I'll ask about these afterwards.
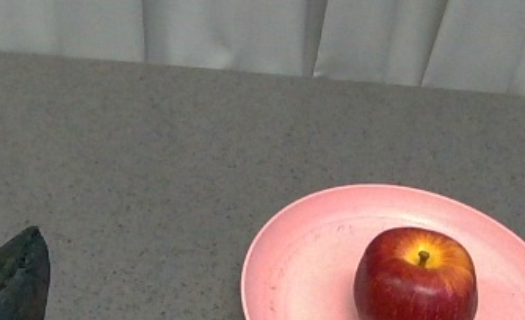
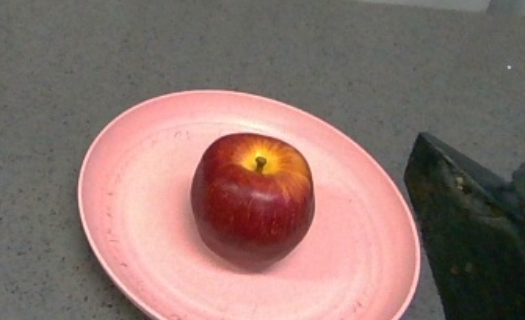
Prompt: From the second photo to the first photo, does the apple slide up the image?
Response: no

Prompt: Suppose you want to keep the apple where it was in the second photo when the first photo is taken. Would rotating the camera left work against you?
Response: yes

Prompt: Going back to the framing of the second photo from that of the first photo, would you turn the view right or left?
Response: right

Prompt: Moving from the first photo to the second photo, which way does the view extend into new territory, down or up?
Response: down

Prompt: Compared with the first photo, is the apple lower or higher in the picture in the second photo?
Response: higher

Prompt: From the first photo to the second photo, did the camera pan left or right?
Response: right

